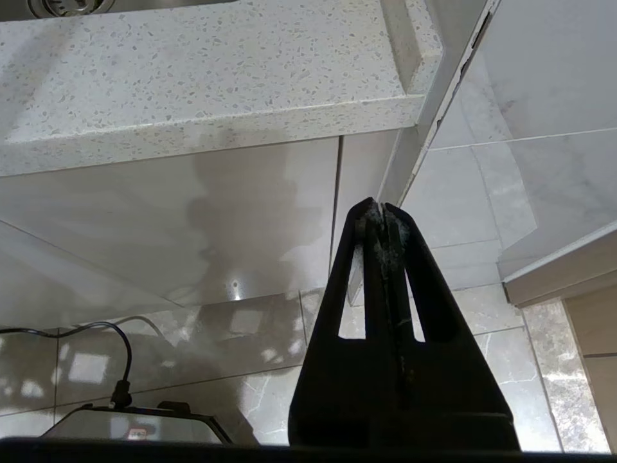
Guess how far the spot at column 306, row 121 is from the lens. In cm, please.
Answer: 28.7 cm.
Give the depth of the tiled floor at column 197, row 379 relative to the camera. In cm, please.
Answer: 99.6 cm.
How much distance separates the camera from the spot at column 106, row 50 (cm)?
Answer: 29.7 cm.
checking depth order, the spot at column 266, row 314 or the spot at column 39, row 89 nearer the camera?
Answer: The spot at column 39, row 89.
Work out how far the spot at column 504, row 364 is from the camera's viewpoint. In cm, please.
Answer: 102.2 cm.
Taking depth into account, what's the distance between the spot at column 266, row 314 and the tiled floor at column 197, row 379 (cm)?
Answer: 21.8 cm.
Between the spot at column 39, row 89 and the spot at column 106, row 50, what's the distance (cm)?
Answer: 5.1 cm.
